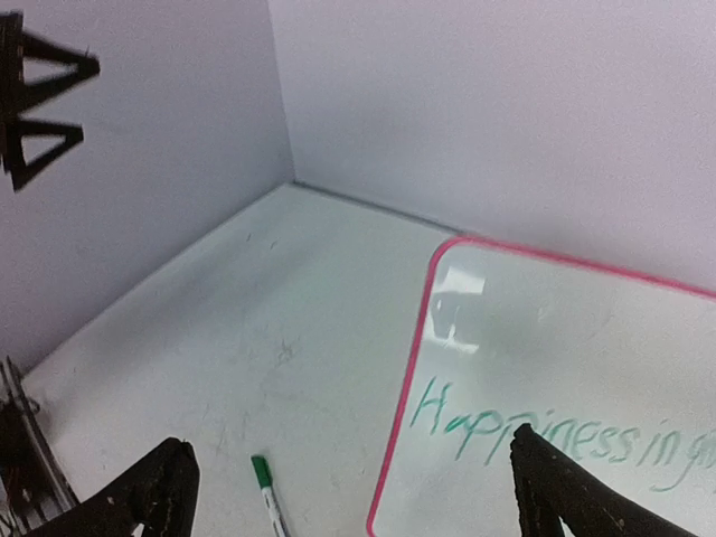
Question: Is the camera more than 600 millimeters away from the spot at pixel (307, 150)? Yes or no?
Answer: Yes.

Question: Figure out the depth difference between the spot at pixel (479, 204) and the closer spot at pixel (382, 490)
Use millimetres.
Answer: 378 millimeters.

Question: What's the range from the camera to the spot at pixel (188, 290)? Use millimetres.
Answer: 614 millimeters.

